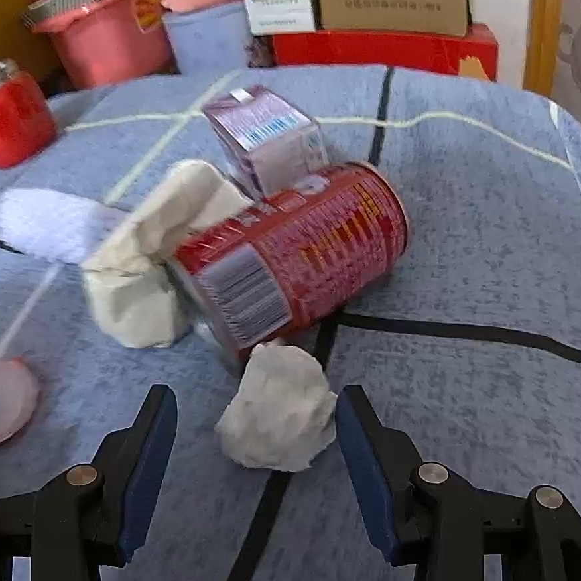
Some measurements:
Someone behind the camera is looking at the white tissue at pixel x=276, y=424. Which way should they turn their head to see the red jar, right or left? Left.
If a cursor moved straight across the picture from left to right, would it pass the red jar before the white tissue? Yes.
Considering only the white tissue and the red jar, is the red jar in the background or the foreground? The background.
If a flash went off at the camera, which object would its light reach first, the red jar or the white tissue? The white tissue.
